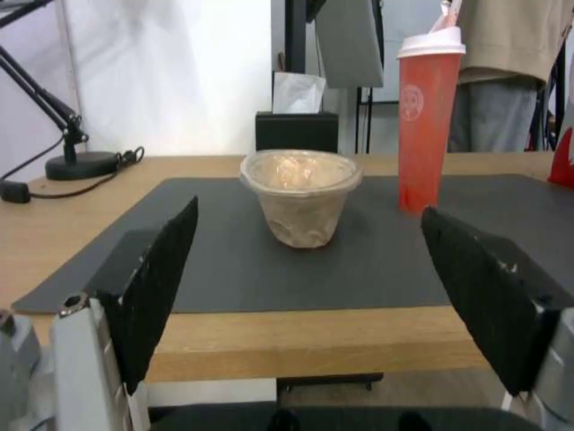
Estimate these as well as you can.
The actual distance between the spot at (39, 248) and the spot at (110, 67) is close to 574 millimeters.
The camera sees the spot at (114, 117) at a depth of 812 millimeters.
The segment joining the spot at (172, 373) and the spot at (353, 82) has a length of 1878 millimeters.
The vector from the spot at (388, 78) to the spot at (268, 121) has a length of 2324 millimeters.
